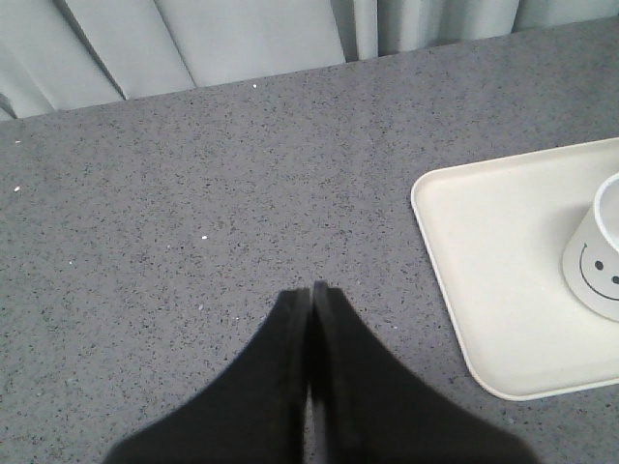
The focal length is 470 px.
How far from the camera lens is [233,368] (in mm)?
81

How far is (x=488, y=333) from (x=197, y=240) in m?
0.28

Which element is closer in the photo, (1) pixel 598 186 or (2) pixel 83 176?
(1) pixel 598 186

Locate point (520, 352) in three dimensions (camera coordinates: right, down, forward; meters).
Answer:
(0.164, 0.111, 0.373)

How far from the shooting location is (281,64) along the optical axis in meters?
0.59

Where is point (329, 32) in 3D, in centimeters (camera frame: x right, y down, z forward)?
(2.3, -21.3, 57.1)

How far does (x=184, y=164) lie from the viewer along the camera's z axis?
528 mm

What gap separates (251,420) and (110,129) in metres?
0.57

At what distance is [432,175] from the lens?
1.543 feet

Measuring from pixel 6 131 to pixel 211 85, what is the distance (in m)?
0.26

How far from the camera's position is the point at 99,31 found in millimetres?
509

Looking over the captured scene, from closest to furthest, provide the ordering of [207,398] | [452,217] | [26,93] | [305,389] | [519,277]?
[207,398], [305,389], [519,277], [452,217], [26,93]

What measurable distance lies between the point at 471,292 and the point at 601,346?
0.10 m

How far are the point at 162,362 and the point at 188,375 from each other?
0.03m

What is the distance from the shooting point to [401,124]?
1.739ft

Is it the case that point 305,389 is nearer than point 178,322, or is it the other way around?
point 305,389

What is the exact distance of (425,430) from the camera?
0.06 meters

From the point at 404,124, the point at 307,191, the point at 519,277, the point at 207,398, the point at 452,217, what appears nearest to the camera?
the point at 207,398

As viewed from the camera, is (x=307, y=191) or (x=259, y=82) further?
(x=259, y=82)

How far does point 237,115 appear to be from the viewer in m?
0.56

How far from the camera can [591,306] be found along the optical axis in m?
0.38

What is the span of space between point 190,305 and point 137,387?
3.03 inches

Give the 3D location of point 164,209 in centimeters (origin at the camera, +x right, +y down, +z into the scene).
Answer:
(-15.1, -0.1, 49.5)
